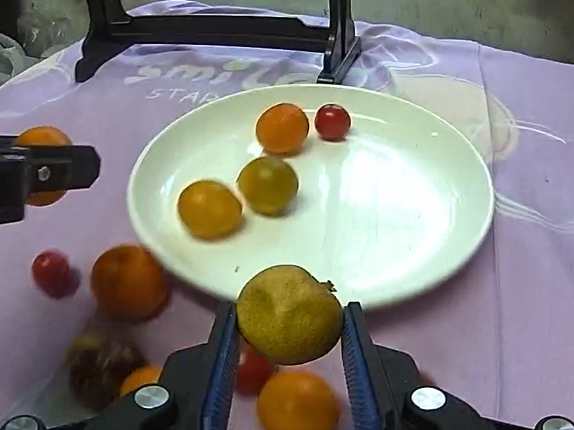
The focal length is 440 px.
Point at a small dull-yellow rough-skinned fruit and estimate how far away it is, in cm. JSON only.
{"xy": [290, 315], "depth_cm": 10.8}
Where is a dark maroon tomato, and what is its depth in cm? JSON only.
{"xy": [53, 273], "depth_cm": 25.0}
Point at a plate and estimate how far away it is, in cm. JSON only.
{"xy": [393, 205], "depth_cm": 31.0}
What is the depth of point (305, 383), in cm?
18.4
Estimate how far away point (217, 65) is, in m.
0.513
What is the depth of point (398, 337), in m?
0.235
